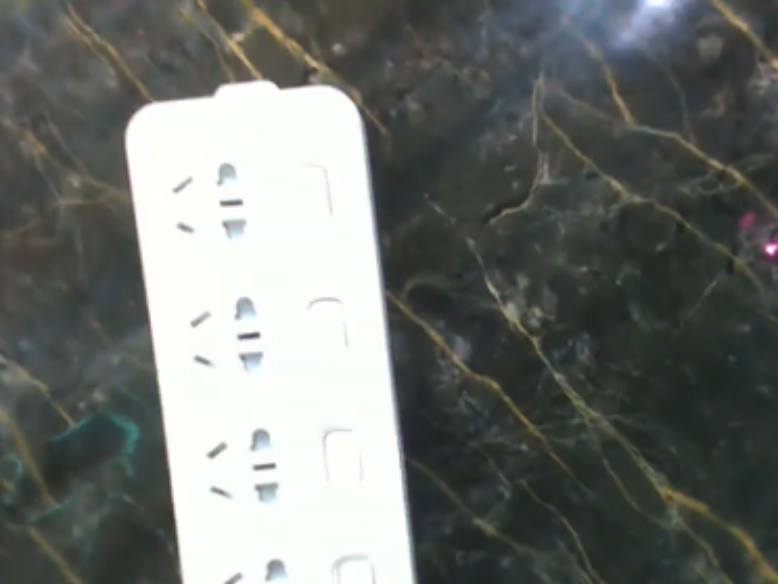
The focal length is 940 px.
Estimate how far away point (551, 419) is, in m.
0.32
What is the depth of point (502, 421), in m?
0.32
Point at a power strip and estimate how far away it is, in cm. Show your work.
Pixel: (245, 155)
Endpoints: (160, 390), (389, 364)
Size in the image = √((389 − 160)² + (390 − 364)²) = 230 px
Physical size ≈ 7.0 cm
Distance = focal length × physical size / size in the image = 940 × 7.0 / 230 = 28.6 cm
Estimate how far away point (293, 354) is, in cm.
28.9
